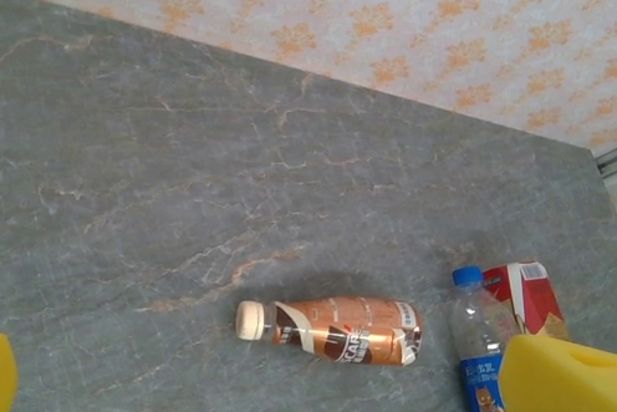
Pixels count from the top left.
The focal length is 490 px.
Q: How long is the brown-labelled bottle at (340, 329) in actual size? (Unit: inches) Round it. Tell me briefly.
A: The object referred to as the brown-labelled bottle at (340, 329) is roughly 6 in long.
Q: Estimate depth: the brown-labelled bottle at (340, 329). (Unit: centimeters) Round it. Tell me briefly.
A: Along the camera's viewing axis, the brown-labelled bottle at (340, 329) is 42 cm out.
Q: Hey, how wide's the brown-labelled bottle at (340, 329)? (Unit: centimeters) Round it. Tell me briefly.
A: Measured across, the brown-labelled bottle at (340, 329) comes to 5 cm.
